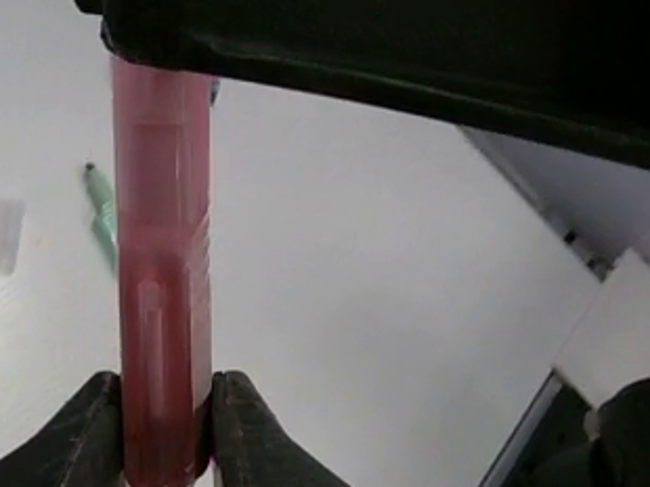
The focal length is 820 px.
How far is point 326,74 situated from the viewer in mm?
99

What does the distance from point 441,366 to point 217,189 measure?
0.192m

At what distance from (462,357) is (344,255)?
0.109 m

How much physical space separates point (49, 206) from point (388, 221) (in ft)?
0.842

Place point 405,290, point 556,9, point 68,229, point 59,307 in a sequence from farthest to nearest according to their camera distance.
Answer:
1. point 405,290
2. point 68,229
3. point 59,307
4. point 556,9

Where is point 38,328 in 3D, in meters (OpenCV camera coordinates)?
(-0.151, 0.044, 0.415)

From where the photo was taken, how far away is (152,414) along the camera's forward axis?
4.80 inches

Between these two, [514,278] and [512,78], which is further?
[514,278]

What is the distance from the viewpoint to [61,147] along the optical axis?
48.3cm

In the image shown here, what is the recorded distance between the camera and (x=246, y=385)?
5.10 inches

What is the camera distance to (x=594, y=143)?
0.105 metres

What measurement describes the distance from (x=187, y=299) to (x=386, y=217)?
49.8 cm

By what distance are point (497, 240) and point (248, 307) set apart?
25.4cm

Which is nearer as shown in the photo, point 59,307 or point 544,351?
point 59,307

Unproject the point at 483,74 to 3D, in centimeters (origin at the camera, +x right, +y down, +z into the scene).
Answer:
(1.9, -2.0, 10.4)

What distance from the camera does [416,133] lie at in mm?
689

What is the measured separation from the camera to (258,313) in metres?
0.503

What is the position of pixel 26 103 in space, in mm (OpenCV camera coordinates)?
(-182, -85, 485)

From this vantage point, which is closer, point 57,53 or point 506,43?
point 506,43

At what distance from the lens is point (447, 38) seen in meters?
0.102

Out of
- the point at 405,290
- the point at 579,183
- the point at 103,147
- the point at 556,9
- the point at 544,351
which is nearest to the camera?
the point at 556,9

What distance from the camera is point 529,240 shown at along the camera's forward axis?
0.697m

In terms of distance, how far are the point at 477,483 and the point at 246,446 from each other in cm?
46.1
